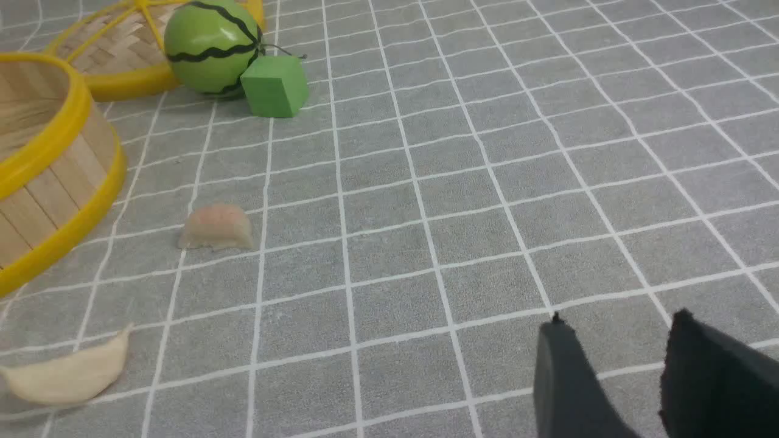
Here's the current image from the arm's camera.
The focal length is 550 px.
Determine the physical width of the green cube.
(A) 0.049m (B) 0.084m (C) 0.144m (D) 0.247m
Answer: (A)
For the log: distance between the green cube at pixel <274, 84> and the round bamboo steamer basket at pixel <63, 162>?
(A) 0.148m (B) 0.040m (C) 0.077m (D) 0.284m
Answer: (A)
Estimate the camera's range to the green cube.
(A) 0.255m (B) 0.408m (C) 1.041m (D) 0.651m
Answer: (B)
